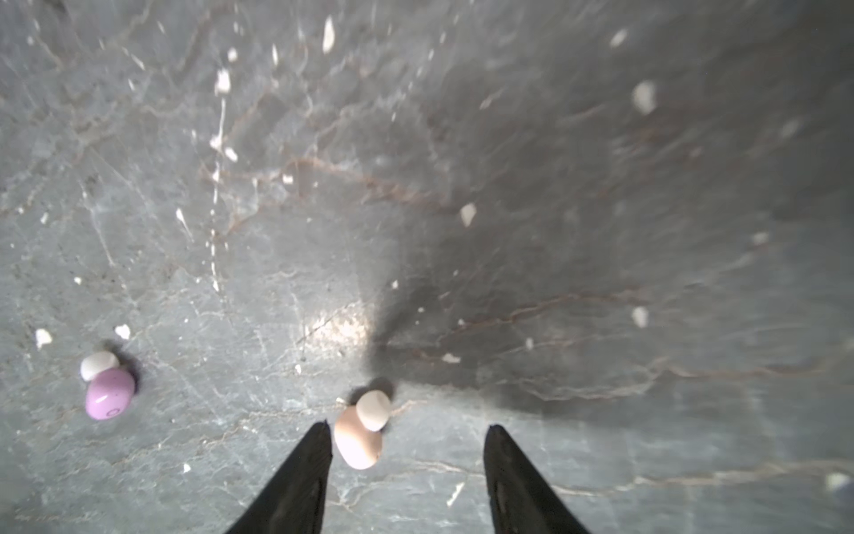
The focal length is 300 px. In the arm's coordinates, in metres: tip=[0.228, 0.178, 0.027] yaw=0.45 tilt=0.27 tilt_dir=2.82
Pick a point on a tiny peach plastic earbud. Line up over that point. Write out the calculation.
Tiny peach plastic earbud: pixel (356, 443)
Going straight down, the gripper lands at: (423, 399)
Gap right in the image ≈ -0.023 m
Gap up in the image ≈ -0.013 m
Image right, in the arm's axes = (cos(yaw), sin(yaw)) = (cos(0.45), sin(0.45)) = (0.900, 0.435)
Image up, in the arm's axes = (-sin(yaw), cos(yaw)) = (-0.435, 0.900)
Move = gap right × image right + gap up × image up = -0.023 × (0.900, 0.435) + (-0.013) × (-0.435, 0.900) = (-0.015, -0.022) m
New position = tip + move = (0.228, 0.178) + (-0.015, -0.022) = (0.213, 0.156) m
Length of the move = √((-0.015)² + (-0.022)²) = 0.027 m
Lined up to begin with (within 0.02 m)? 0.027 ≥ 0.02, so no
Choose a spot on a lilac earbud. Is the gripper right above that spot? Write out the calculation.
Lilac earbud: pixel (109, 393)
Going straight down, the gripper lands at: (423, 399)
Gap right in the image ≈ -0.134 m
Gap up in the image ≈ -0.009 m (measured parallel to the ground, though from here the point appears above the landing spot)
Image right, in the arm's axes = (cos(yaw), sin(yaw)) = (cos(0.45), sin(0.45)) = (0.900, 0.435)
Image up, in the arm's axes = (-sin(yaw), cos(yaw)) = (-0.435, 0.900)
Move = gap right × image right + gap up × image up = -0.134 × (0.900, 0.435) + (-0.009) × (-0.435, 0.900) = (-0.117, -0.066) m
New position = tip + move = (0.228, 0.178) + (-0.117, -0.066) = (0.111, 0.112) m
Length of the move = √((-0.117)² + (-0.066)²) = 0.134 m
Lined up (within 0.02 m)? 0.134 ≥ 0.02, so no
